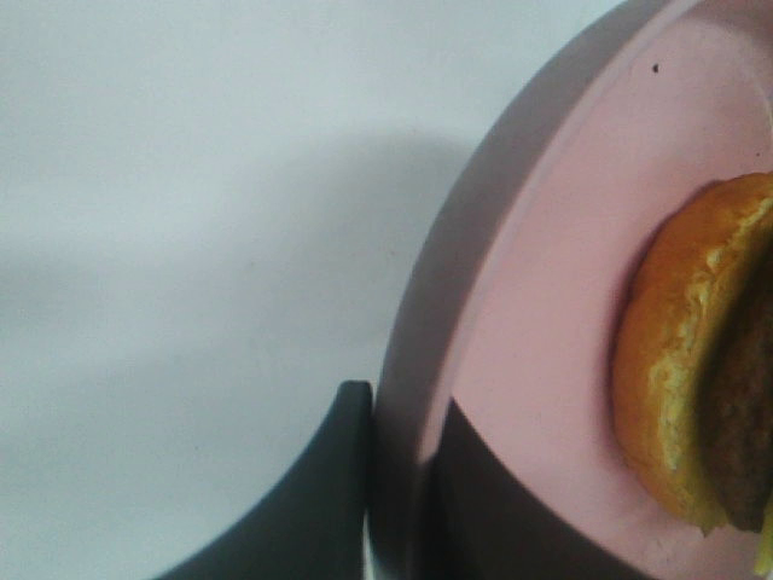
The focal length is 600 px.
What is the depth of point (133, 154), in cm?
21.5
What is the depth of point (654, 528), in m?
0.161
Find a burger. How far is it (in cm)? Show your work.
Pixel: (676, 387)
Edges: (691, 199), (691, 522)
Size in pixels = 522 - 199 = 323 px
Actual size ≈ 7.9 cm
Distance = focal length × actual size / size in pixels = 600 × 7.9 / 323 = 14.7 cm
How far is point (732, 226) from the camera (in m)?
0.141
